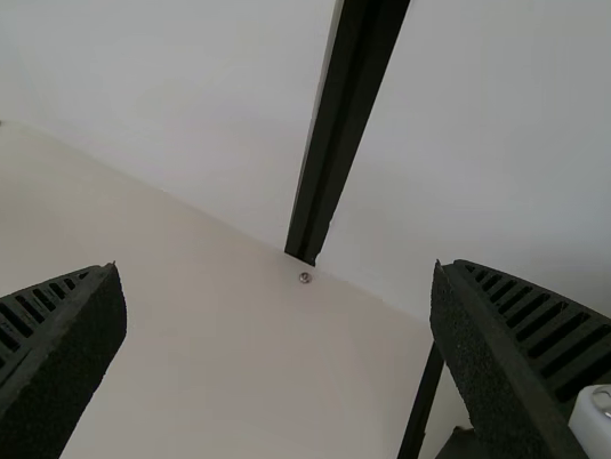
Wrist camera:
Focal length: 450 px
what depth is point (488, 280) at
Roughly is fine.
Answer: 10 cm.
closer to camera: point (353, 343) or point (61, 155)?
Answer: Point (353, 343).
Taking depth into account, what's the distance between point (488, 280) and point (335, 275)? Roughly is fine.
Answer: 42 cm.
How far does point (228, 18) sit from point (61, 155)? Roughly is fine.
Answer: 34 cm.
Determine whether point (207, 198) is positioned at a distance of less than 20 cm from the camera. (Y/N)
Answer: N.
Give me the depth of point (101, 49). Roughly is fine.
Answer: 42 cm.
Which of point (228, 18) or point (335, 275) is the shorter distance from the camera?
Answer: Point (228, 18).
